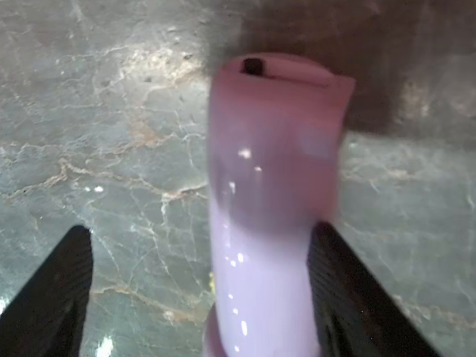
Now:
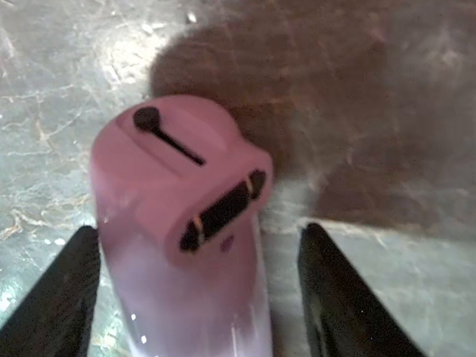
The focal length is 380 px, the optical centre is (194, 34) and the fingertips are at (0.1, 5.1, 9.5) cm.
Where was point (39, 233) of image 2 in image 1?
[81, 181]
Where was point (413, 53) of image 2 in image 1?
[401, 24]
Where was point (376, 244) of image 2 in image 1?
[370, 189]
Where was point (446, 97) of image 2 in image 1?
[426, 60]
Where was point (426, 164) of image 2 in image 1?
[411, 117]
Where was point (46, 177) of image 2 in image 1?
[94, 128]
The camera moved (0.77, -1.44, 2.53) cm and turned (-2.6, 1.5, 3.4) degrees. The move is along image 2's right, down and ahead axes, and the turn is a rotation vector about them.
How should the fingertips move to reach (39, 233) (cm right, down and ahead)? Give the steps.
Match in image 1: (81, 181)
Lens distortion: small
Corrected for the turn = (81, 181) rotated by (2.6, -1.5, -3.4) degrees = (80, 169)
Disparity in y = 169 − 233 = -64 px
Pixels from centre = 169 − 34 = 135 px
Depth = (focal length × move down − pixels from centre × move ahead) / disparity = (380 × (-1.44) − 135 × 2.53) / (-64) = (-547.2 − 341.55) / (-64) = -888.75 / (-64) = 13.9 cm
Right of the camera ≈ -5.7 cm
Down from the camera ≈ 6.8 cm
From the fingertips = (right, down, depth) − fingertips = (-5.7, 6.8, 13.9) − (0.1, 5.1, 9.5) = (-5.8, 1.7, 4.4) cm
Between the fingers? no
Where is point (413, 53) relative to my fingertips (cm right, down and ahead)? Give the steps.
Match in image 1: (401, 24)
Lens distortion: small
Corrected for the turn = (401, 24) rotated by (2.6, -1.5, -3.4) degrees = (387, -5)
Disparity in y = -5 − 53 = -58 px
Pixels from centre = -5 − 34 = -39 px
Depth = (focal length × move down − pixels from centre × move ahead) / disparity = (380 × (-1.44) − (-39) × 2.53) / (-58) = (-547.2 − (-98.67)) / (-58) = -448.53 / (-58) = 7.7 cm
Right of the camera = (x − centre x) × depth / focal length = (413 − 194) × 7.7 / 380 = 4.4 cm
Down from the camera = (y − centre y) × depth / focal length = (53 − 34) × 7.7 / 380 = 0.4 cm
From the fingertips = (right, down, depth) − fingertips = (4.4, 0.4, 7.7) − (0.1, 5.1, 9.5) = (4.3, -4.7, -1.8) cm
Between the fingers? no
